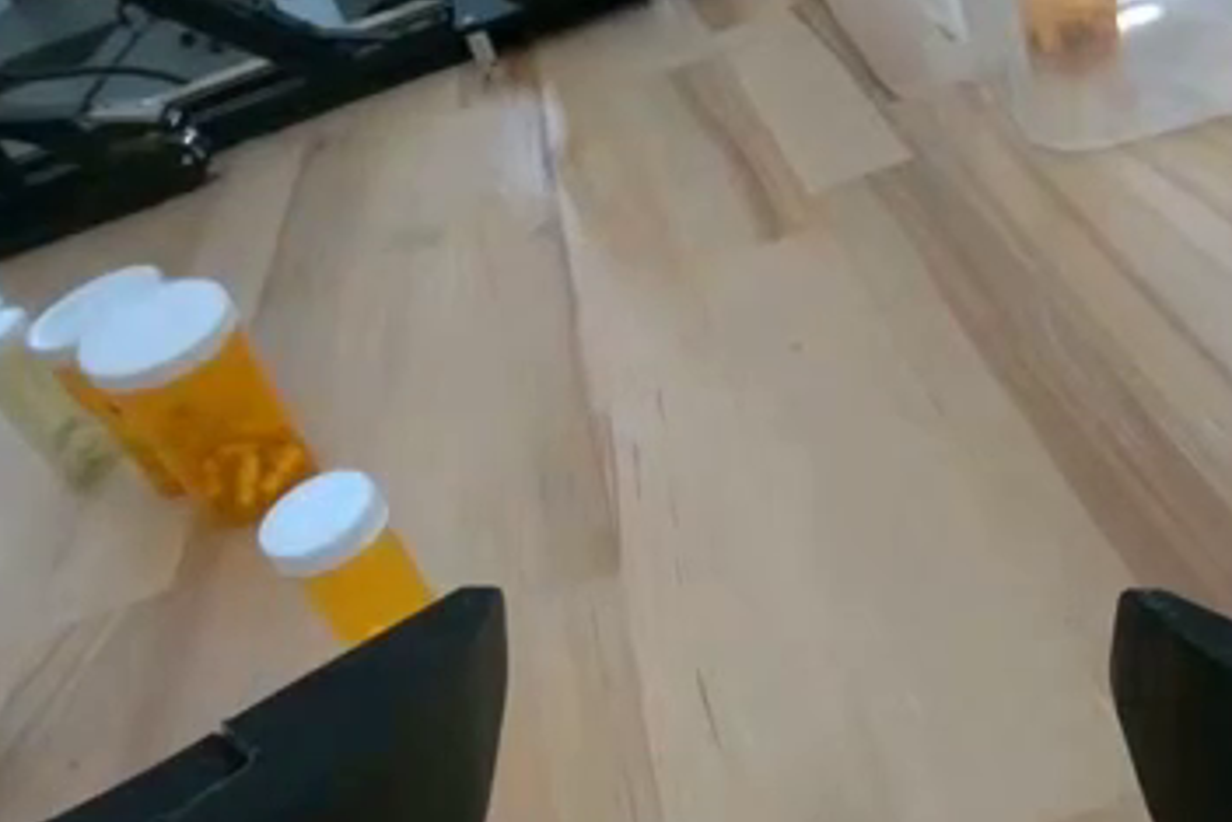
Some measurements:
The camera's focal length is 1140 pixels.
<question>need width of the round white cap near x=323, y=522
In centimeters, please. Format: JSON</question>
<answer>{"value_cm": 2.6}</answer>
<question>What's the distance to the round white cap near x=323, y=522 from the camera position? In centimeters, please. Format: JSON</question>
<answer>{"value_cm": 24.0}</answer>
